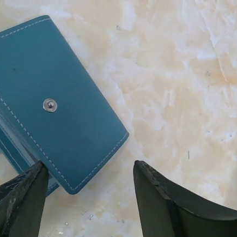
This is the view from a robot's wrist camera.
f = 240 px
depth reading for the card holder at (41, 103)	14 cm
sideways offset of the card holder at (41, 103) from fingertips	left 3 cm
